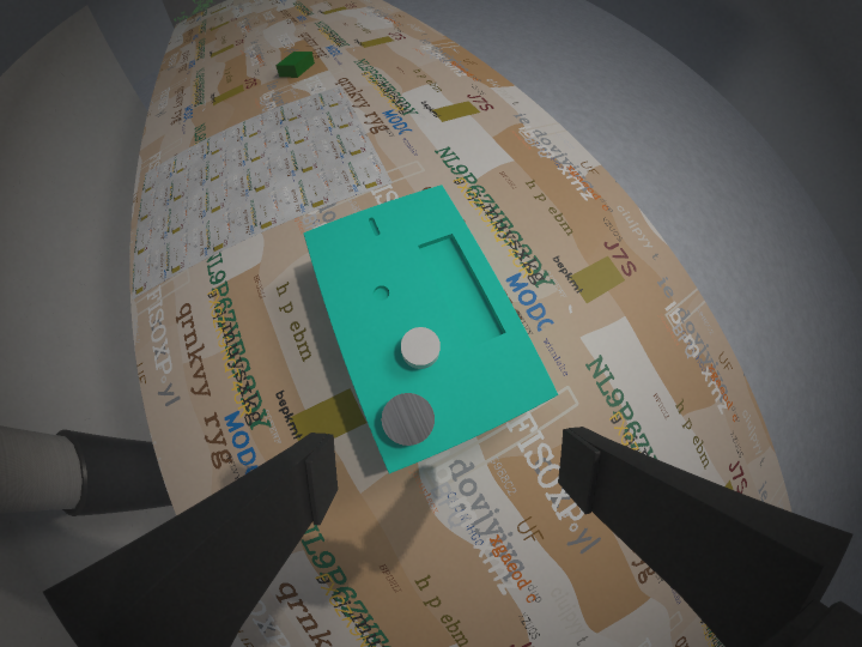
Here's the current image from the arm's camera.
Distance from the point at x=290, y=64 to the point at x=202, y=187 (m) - 0.23 meters
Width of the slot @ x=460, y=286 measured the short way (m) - 0.03 meters
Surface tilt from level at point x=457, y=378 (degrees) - 0°
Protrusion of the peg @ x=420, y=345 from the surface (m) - 0.01 meters
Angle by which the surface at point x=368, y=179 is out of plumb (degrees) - 90°
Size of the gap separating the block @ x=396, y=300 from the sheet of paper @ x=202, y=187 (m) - 0.06 meters
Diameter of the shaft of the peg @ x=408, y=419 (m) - 0.03 meters
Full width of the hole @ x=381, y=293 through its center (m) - 0.01 meters
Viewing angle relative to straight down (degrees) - 20°
